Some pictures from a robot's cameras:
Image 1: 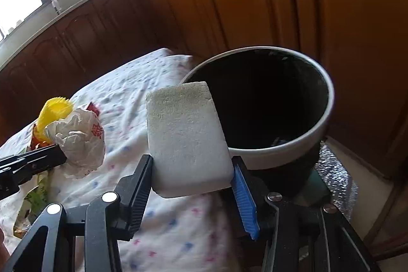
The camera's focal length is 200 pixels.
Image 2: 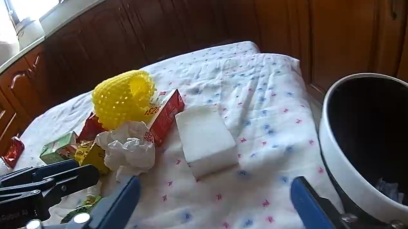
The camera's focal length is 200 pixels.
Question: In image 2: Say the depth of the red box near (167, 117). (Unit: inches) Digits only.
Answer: 10

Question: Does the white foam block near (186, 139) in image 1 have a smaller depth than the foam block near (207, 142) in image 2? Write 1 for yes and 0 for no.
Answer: 1

